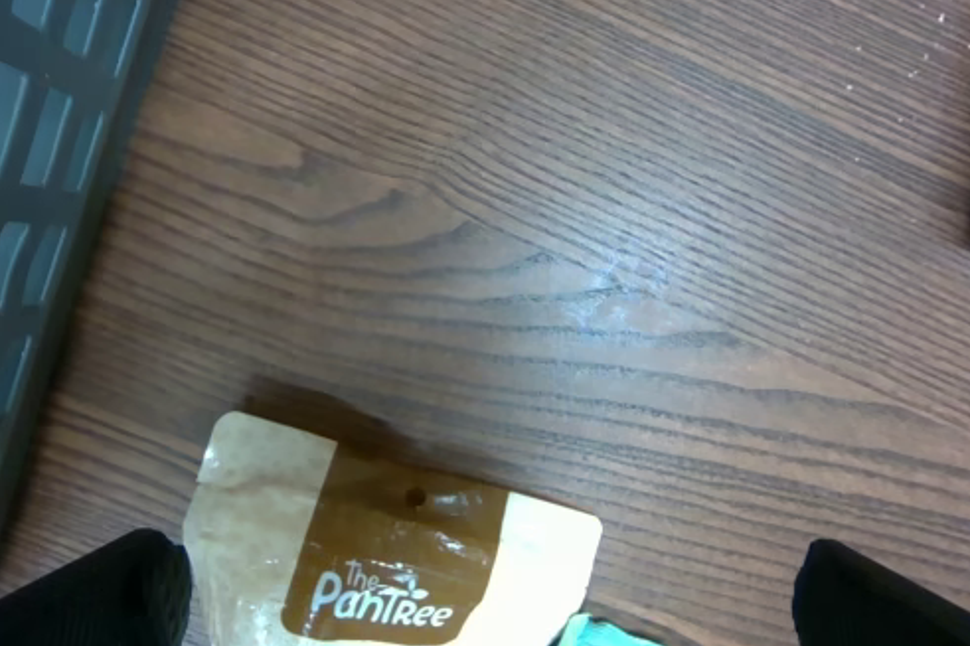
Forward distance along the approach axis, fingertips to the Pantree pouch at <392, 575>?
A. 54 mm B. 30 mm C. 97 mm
C
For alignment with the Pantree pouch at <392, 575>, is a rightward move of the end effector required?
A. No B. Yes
A
